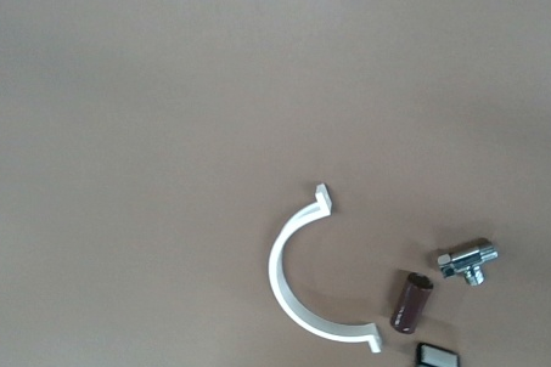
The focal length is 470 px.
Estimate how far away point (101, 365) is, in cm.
62.3
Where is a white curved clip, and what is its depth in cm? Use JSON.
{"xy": [338, 332], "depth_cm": 52.9}
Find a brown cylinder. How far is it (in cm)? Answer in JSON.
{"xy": [417, 289], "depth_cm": 48.7}
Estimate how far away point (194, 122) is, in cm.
47.8
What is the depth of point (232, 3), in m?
0.430
